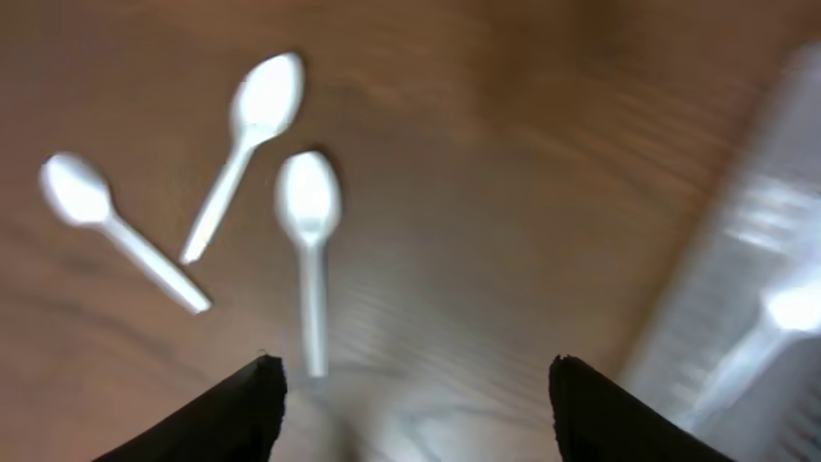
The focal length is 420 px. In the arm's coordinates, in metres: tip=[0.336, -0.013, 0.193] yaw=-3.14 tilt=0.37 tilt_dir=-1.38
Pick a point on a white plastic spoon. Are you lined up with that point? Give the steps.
White plastic spoon: pixel (75, 188)
Spot straight below the gripper: (433, 253)
Error right in the image ≈ -0.277 m
Error up in the image ≈ 0.045 m
Image right, in the arm's axes = (cos(yaw), sin(yaw)) = (cos(-3.14), sin(-3.14)) = (-1.000, -0.002)
Image up, in the arm's axes = (-sin(yaw), cos(yaw)) = (0.002, -1.000)
Move = error right · image right + error up · image up = -0.277 · (-1.000, -0.002) + 0.045 · (0.002, -1.000) = (0.277, -0.044) m
Goal = tip + move = (0.336, -0.013) + (0.277, -0.044) = (0.613, -0.057) m
Length of the move = √(0.277² + (-0.044)²) = 0.280 m
Lined up (within 0.02 m)? 0.280 ≥ 0.02, so no
